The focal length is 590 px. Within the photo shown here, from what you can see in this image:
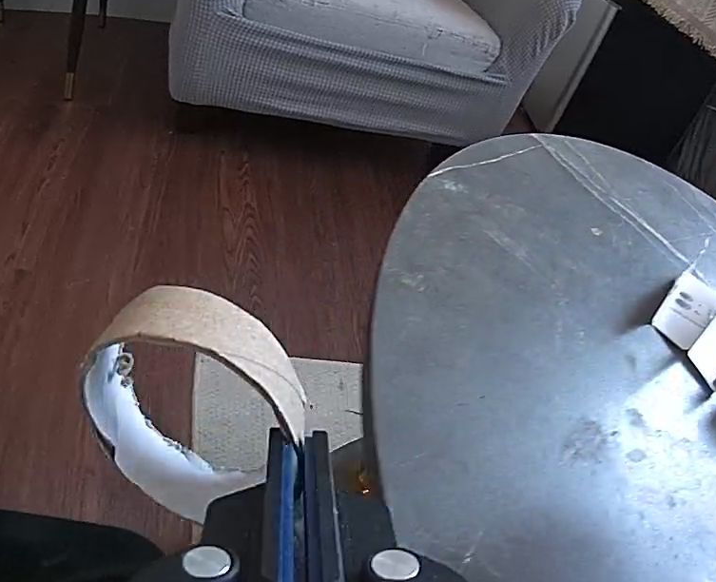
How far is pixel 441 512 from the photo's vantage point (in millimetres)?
164

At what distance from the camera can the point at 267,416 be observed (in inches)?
29.58

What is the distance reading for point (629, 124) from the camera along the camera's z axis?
1.545 m

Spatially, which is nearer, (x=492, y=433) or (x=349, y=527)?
(x=349, y=527)

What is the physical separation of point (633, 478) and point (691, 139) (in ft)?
5.812

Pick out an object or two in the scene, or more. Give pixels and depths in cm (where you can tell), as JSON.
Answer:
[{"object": "table", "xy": [541, 336], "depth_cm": 23.2}, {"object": "cardboard ring", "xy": [189, 374]}]

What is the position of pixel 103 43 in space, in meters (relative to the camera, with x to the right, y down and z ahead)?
(-0.625, -0.629, 1.274)

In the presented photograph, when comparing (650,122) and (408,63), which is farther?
(650,122)

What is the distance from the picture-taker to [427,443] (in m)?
0.179

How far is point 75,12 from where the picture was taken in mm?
965

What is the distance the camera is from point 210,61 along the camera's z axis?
3.056 ft

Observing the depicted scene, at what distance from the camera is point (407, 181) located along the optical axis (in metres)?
1.236

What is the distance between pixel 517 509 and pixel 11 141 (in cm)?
110.9

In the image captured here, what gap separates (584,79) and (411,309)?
1486mm

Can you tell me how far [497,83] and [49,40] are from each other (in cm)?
107.6

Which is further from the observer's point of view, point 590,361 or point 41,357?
point 41,357

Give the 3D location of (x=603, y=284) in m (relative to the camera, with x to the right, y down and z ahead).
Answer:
(0.122, -0.003, 0.273)

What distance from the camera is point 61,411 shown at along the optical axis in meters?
0.655
